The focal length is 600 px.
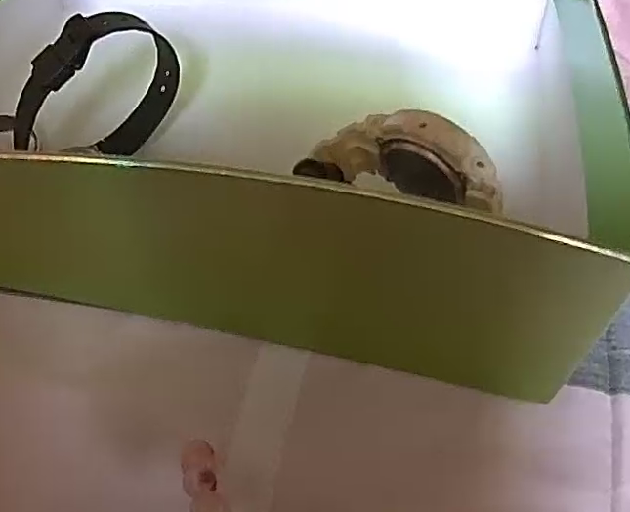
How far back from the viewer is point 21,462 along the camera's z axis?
158 millimetres

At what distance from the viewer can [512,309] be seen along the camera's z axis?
14.0 cm

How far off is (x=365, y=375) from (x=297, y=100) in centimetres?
13.3

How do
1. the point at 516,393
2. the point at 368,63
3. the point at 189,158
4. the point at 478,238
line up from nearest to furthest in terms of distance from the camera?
the point at 478,238 < the point at 516,393 < the point at 189,158 < the point at 368,63

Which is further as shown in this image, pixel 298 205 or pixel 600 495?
pixel 600 495

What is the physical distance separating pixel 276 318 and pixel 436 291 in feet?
0.163

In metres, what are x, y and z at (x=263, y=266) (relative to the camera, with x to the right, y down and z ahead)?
(-0.013, 0.003, 0.152)

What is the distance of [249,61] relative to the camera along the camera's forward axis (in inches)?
10.91

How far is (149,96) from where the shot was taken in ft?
0.742

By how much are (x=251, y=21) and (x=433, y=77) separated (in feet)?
0.326

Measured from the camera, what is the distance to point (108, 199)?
142 millimetres

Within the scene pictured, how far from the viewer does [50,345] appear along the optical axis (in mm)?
184

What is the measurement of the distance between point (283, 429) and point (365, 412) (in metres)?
0.024

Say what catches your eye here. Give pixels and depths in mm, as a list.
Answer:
- bedsheet [438, 471]: 159 mm

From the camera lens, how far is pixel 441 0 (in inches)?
11.01

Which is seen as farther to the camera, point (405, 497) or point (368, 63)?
point (368, 63)

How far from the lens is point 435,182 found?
0.622 feet

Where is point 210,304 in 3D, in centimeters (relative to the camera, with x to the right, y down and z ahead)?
(-3.0, 1.4, 17.4)
